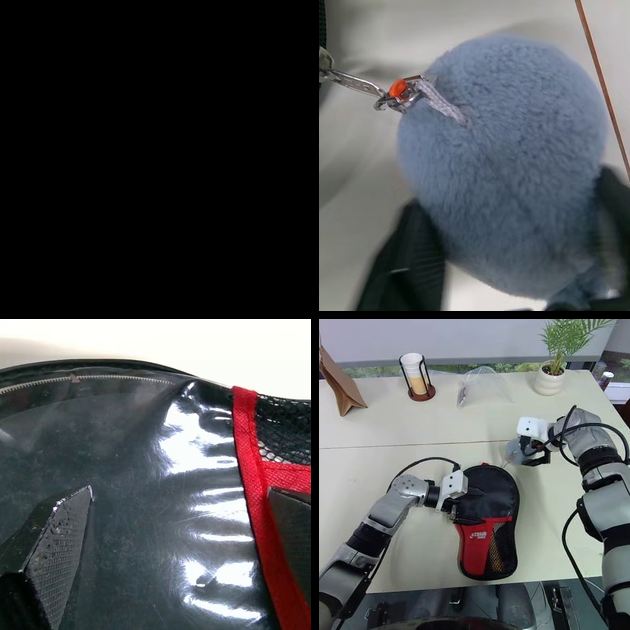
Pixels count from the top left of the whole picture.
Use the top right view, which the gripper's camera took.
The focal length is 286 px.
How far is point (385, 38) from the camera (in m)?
0.107
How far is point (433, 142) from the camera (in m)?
0.083
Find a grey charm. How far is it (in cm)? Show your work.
Position in the image: (502, 165)
Endpoints: (501, 35), (504, 291)
Size in the image = sqrt((504 - 501)^2 + (291 - 35)^2) = 256 px
Real size ≈ 7.8 cm
Depth = focal length * real size / size in the image = 286 * 7.8 / 256 = 8.7 cm
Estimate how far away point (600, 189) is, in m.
0.075
